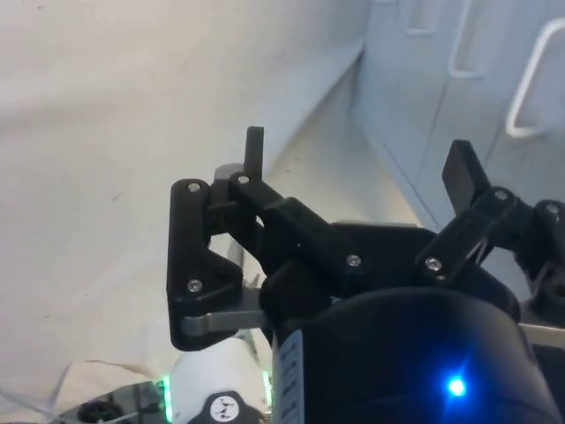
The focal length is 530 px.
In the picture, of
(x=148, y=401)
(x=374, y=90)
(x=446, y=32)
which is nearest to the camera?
(x=446, y=32)

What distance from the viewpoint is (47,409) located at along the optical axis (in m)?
0.826

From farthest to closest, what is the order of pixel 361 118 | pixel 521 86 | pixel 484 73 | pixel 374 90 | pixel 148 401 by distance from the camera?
pixel 148 401
pixel 361 118
pixel 374 90
pixel 484 73
pixel 521 86

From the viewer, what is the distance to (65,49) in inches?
19.74

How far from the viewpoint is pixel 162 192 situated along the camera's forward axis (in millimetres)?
626

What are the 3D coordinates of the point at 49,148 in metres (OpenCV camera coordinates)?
(-0.243, -0.075, 0.561)

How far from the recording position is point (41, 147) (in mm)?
558

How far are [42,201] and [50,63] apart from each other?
16.5cm

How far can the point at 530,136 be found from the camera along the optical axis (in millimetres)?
318

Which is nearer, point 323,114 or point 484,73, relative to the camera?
point 484,73

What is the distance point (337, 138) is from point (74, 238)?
0.333 metres

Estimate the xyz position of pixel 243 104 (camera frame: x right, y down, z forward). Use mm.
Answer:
(-44, -125, 573)

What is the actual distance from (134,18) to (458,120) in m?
0.306

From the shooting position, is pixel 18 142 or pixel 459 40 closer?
pixel 459 40

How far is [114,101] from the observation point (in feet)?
1.782

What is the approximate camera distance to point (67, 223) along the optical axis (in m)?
0.627

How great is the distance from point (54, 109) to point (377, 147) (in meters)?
0.324

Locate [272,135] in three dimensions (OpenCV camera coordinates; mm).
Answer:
(-13, -94, 590)

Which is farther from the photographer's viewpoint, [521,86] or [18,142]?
[18,142]

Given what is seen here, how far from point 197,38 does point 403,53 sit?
0.644 ft

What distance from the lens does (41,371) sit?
0.777m

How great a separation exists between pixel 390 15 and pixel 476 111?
0.168 metres

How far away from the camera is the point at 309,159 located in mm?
641
